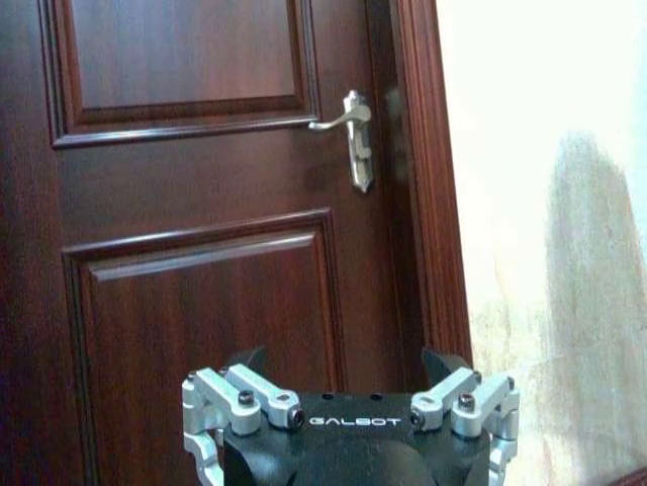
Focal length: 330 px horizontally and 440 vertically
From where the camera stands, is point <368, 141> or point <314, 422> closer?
Point <314, 422>.

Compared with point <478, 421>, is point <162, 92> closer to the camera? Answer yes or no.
No.

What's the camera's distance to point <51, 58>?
~51.0cm.

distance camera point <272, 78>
~59.5cm.

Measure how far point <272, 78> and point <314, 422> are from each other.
~55.9cm.

